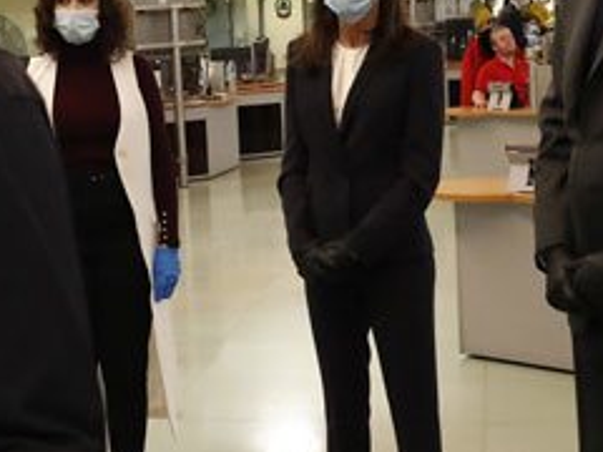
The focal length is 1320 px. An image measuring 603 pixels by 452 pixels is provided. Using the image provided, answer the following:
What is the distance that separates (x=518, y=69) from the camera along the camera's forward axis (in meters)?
8.45

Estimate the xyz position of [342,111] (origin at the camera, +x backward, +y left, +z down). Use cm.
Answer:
(-348, -11, -30)

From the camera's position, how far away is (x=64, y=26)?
4018 mm

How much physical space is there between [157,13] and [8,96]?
517 inches

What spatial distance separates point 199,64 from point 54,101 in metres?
10.7

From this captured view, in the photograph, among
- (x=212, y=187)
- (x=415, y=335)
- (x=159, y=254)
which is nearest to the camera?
(x=415, y=335)

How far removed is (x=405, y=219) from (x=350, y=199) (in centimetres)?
16

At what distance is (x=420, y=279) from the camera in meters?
3.44

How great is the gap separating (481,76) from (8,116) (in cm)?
886

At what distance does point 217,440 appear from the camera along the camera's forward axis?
518cm

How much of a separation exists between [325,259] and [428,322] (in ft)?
1.07

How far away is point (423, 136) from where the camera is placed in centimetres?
344

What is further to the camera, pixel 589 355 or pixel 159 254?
pixel 159 254

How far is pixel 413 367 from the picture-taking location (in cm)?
342

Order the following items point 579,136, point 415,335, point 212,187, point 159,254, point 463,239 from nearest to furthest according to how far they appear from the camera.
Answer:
point 579,136, point 415,335, point 159,254, point 463,239, point 212,187

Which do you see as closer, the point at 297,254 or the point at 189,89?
the point at 297,254

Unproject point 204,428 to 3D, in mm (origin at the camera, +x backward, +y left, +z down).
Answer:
(-5363, 396, 821)

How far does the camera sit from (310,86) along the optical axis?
3524 mm

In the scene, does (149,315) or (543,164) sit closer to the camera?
(543,164)

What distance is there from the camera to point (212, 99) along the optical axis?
14.2 meters

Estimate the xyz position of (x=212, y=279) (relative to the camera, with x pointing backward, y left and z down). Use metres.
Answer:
(-8.69, 0.59, 0.36)

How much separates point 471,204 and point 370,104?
2.98 m

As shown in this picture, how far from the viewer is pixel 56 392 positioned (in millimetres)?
1079
